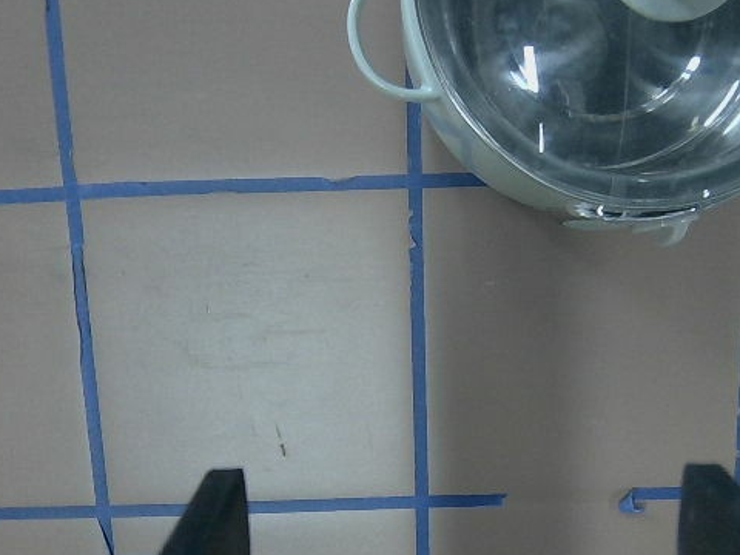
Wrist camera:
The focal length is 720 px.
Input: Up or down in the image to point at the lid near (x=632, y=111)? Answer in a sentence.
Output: Shift up.
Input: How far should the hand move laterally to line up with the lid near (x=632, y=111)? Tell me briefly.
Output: About 4.6 inches to the right.
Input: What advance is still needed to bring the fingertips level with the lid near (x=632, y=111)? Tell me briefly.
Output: About 12.3 inches.
